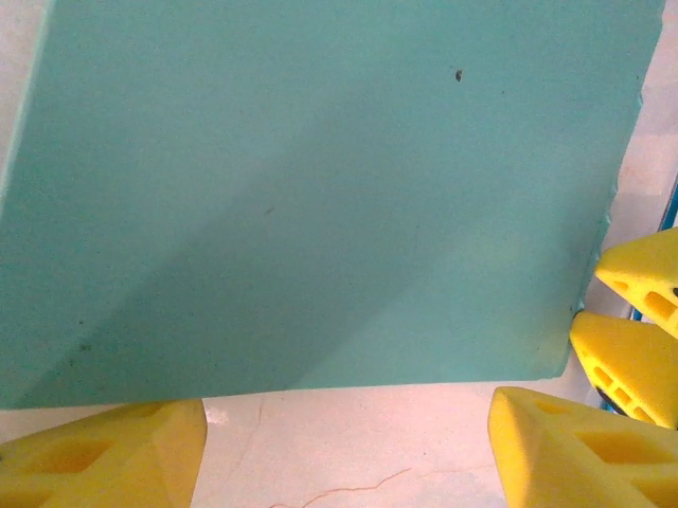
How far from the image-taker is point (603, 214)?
218 mm

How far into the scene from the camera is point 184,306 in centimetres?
9.4

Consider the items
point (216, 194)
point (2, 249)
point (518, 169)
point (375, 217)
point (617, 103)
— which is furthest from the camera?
point (617, 103)

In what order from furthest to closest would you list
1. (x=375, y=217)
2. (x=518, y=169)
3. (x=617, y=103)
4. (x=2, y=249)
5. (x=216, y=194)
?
(x=617, y=103) > (x=518, y=169) > (x=375, y=217) > (x=216, y=194) > (x=2, y=249)

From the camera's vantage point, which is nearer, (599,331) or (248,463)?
(248,463)

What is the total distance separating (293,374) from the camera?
11.7 cm

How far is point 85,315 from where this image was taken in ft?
0.27

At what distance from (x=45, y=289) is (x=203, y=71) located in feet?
0.18

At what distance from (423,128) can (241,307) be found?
78 millimetres

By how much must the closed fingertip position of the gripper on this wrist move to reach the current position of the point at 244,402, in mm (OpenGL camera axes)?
(-27, -5, -17)

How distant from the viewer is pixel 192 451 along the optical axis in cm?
8.7

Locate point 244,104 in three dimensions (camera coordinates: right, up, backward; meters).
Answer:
(-0.022, 0.034, -0.095)

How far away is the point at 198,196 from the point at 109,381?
43 millimetres

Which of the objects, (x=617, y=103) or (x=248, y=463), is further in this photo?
(x=617, y=103)

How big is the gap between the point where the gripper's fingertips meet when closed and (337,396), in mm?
38

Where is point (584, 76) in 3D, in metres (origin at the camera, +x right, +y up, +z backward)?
(0.108, 0.078, -0.182)

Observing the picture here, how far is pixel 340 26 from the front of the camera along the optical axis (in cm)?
10.6

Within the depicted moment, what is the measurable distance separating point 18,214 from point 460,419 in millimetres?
167

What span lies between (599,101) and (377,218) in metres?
0.14

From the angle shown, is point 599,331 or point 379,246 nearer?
point 379,246

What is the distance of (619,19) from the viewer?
192 mm

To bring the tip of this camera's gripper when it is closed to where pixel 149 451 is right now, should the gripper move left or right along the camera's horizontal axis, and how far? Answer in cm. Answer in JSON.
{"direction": "left", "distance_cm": 3.4}

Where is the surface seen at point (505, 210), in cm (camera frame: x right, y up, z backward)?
(6.6, 1.7, -16.4)

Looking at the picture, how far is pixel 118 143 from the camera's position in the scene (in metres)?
0.08

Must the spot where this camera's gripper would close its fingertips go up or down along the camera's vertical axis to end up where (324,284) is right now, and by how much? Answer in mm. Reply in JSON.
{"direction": "up", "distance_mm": 26}

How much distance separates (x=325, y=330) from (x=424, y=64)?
8.5 cm

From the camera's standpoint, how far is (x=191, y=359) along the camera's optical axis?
0.10 metres
